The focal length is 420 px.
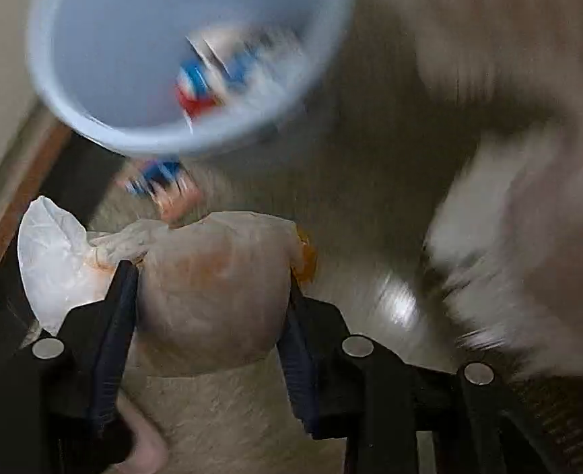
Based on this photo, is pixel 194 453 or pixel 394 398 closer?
pixel 394 398

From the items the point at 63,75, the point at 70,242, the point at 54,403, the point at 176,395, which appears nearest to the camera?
the point at 54,403

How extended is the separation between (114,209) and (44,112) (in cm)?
17.5

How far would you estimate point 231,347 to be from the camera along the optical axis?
0.346ft

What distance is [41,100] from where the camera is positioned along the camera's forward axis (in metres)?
0.467

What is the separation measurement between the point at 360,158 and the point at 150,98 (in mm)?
237

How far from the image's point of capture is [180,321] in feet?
0.338

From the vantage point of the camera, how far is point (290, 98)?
20.6 centimetres

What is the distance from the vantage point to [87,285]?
120mm

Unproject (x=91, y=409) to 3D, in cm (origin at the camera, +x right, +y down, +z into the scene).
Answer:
(-3.3, 3.2, 6.2)

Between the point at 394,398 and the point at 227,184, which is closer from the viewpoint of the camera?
the point at 394,398

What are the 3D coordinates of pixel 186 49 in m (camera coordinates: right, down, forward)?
(-0.118, -0.219, 0.440)

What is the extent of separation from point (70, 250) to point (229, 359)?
6.4 cm

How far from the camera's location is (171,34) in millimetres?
404

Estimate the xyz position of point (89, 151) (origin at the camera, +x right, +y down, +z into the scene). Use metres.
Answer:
(-0.284, -0.116, 0.527)

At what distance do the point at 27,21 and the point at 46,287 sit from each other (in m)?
0.426

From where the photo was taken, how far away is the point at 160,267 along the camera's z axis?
0.104 meters

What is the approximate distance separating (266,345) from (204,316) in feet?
0.062

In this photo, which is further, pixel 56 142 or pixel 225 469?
pixel 56 142

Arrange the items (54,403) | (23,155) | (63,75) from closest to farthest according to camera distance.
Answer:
1. (54,403)
2. (63,75)
3. (23,155)

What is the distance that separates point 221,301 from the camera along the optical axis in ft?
0.336

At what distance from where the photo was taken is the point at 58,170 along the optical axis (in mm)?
534

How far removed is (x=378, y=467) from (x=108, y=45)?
0.399 meters
